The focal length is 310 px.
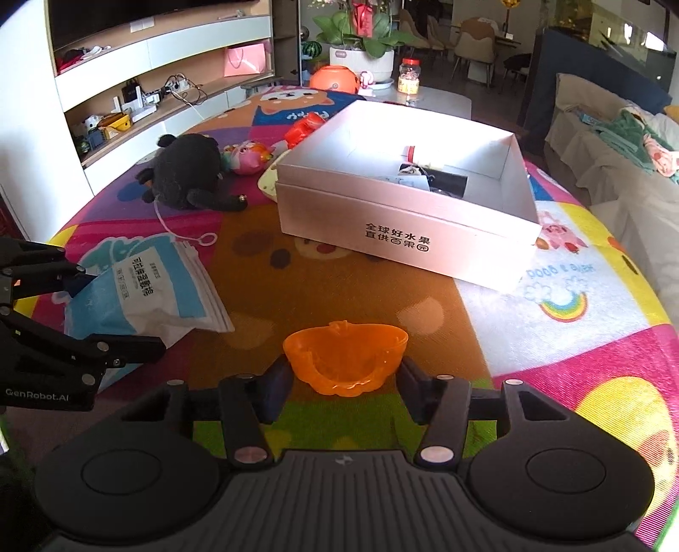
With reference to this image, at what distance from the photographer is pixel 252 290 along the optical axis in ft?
0.74

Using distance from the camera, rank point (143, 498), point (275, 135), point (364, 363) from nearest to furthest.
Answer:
point (143, 498) → point (364, 363) → point (275, 135)

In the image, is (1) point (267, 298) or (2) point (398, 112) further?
(2) point (398, 112)

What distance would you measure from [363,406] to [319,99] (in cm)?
49.6

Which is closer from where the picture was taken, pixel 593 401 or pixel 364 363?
pixel 364 363

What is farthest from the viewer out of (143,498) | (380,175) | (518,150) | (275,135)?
(275,135)

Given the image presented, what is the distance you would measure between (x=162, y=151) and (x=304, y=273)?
0.659 ft

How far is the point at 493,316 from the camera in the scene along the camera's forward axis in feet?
0.69

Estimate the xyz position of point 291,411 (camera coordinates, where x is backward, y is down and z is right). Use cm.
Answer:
(-16.7, 7.1, -3.0)

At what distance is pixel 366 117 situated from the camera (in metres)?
0.34

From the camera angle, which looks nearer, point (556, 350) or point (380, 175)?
point (556, 350)

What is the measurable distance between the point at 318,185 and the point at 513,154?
0.712 feet

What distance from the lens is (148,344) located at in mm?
150

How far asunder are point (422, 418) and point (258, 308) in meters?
0.15

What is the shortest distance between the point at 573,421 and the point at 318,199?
20.8 cm

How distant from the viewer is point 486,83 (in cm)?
292.4

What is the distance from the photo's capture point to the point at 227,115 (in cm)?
43.7

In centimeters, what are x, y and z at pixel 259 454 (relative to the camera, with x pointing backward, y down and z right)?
(-5.6, 3.4, -1.7)

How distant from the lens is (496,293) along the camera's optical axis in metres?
0.23

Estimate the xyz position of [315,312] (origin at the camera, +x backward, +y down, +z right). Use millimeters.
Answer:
(-213, 18, -20)

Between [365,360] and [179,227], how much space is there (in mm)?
242

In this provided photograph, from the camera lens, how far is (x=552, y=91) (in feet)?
4.32

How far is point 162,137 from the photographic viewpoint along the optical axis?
263mm
